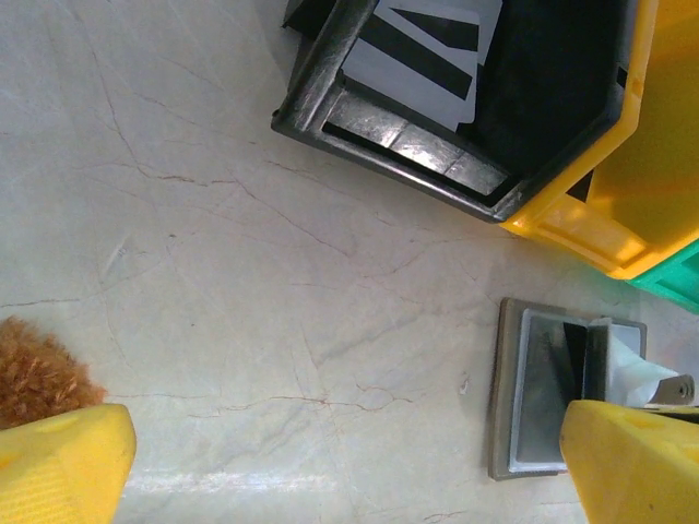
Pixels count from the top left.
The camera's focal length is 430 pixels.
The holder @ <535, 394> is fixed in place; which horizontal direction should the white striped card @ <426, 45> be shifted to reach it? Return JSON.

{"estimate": "right"}

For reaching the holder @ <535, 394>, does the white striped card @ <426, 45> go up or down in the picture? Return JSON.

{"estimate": "down"}

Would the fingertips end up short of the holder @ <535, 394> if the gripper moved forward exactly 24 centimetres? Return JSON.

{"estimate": false}

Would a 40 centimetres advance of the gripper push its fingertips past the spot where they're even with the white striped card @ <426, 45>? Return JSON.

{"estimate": true}

